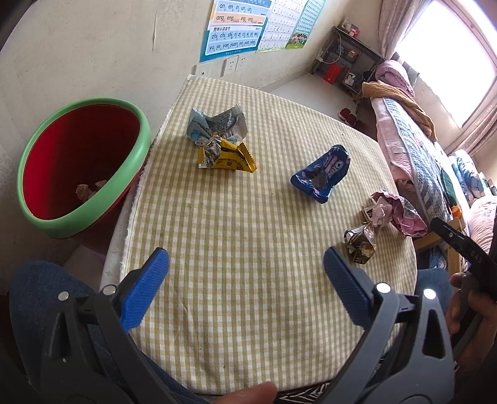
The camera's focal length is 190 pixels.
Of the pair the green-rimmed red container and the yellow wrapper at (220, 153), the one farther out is the green-rimmed red container.
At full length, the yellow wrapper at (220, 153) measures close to 7 centimeters.
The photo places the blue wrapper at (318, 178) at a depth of 29 centimeters.
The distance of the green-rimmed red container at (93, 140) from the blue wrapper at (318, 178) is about 43 centimeters.
